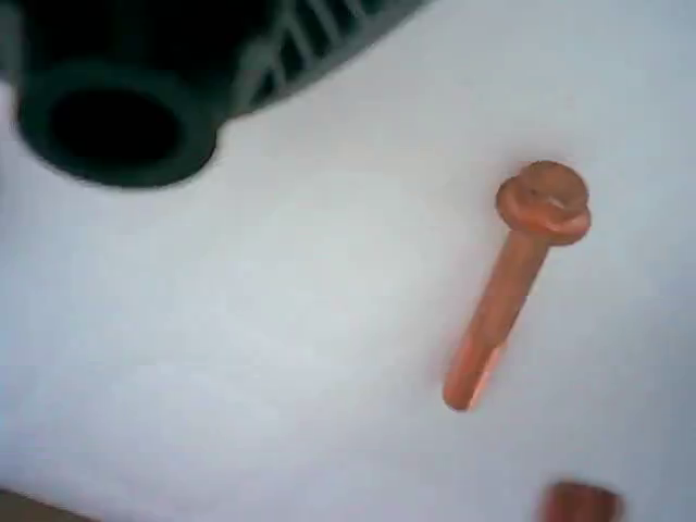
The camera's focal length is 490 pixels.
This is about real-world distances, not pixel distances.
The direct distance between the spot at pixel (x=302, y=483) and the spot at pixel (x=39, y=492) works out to 96 mm.
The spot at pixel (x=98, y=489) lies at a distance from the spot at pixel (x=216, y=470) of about 43 mm.
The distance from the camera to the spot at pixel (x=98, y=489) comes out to 176 mm.
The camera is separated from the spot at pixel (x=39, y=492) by 178 mm.
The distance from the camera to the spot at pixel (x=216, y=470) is 175 mm.
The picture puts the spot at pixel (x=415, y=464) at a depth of 174 mm.
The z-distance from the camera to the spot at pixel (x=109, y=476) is 176 mm.
